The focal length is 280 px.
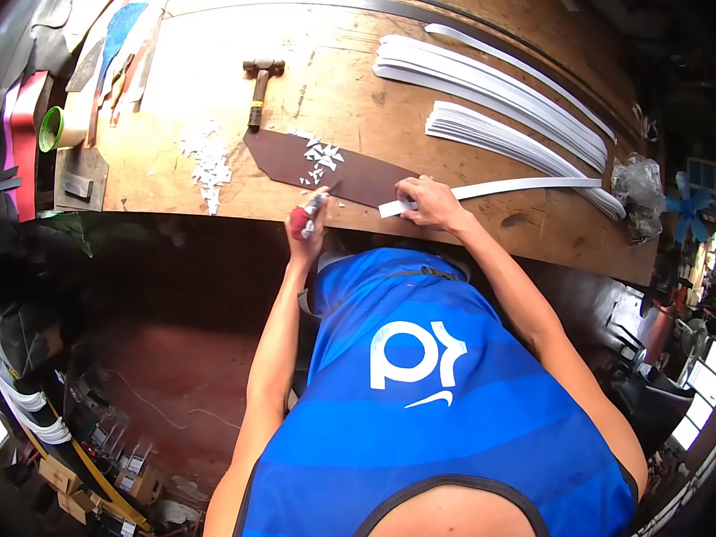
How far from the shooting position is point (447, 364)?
25.8 cm

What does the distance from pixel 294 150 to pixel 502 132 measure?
47.2cm

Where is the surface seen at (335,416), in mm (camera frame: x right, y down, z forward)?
(-18, 129, 215)

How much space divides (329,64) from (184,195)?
42.2cm

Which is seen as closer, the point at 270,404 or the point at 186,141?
the point at 270,404

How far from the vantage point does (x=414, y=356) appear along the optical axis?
0.268m

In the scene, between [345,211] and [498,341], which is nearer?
[498,341]

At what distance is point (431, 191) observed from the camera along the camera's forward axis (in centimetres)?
45.0

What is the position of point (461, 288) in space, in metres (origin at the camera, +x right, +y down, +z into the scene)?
(0.149, 0.028, 0.376)

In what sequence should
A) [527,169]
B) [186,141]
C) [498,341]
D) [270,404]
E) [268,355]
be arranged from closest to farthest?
[498,341]
[270,404]
[268,355]
[186,141]
[527,169]

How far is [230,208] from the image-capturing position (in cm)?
52.7

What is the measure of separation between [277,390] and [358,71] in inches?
24.04

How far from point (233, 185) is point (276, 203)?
102mm

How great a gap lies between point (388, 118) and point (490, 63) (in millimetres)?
321

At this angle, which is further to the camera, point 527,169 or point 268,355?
point 527,169

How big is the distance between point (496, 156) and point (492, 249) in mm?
294

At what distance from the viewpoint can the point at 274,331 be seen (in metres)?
0.415

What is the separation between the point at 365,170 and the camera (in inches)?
20.80

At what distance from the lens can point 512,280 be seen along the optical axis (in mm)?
357

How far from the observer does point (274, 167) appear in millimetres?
515

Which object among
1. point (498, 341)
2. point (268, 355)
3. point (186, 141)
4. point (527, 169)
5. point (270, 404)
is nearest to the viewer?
point (498, 341)

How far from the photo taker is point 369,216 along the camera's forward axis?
1.842 feet

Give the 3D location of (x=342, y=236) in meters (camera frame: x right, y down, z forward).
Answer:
(-0.068, -0.143, 1.234)
